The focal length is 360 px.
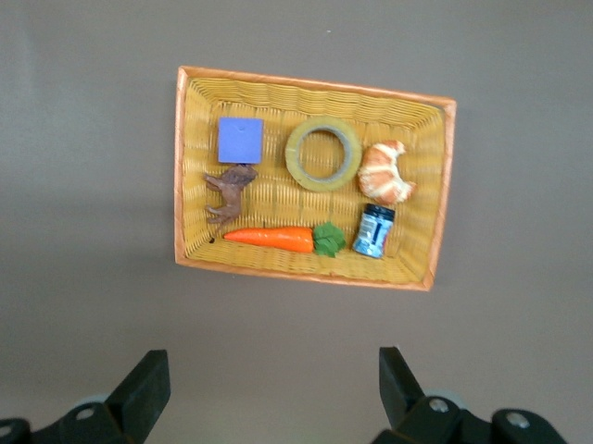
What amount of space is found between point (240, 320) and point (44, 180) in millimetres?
385

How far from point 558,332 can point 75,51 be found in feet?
3.012

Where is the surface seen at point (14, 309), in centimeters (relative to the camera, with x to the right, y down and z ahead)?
(-46.9, 14.2, 58.6)

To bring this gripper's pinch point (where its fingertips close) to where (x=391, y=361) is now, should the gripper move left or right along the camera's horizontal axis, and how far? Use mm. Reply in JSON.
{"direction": "right", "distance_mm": 46}

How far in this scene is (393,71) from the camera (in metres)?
0.556

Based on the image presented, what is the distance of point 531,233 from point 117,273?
0.692 m

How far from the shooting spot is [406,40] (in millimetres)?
550

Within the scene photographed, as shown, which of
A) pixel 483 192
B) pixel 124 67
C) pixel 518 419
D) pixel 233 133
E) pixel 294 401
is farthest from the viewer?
pixel 294 401

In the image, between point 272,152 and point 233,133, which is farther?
point 272,152

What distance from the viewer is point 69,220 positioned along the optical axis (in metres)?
0.572

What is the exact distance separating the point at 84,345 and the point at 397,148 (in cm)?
60.6

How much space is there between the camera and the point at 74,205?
0.569m

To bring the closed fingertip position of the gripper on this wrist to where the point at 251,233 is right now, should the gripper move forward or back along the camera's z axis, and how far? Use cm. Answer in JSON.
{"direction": "forward", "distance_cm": 40.3}

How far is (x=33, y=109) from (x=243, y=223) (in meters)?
0.366

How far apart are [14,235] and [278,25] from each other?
535 mm

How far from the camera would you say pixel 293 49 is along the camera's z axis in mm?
547

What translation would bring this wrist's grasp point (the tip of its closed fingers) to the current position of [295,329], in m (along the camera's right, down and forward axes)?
(0.005, 0.120, 0.443)

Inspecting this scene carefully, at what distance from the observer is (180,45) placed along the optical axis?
54.1 cm

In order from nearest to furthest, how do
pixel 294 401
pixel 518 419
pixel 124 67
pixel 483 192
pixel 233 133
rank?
pixel 518 419 < pixel 233 133 < pixel 124 67 < pixel 483 192 < pixel 294 401

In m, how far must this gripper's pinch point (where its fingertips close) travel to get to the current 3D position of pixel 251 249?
0.412

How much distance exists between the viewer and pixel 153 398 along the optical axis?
133 millimetres

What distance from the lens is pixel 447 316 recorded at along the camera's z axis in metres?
0.614

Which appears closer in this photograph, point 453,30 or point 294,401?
point 453,30

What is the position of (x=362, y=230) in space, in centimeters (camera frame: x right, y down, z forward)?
(10.0, 1.1, 55.9)

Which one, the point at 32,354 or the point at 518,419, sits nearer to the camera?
the point at 518,419

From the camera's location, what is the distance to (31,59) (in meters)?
0.538

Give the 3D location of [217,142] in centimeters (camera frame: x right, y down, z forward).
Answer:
(-12.5, -12.4, 55.1)
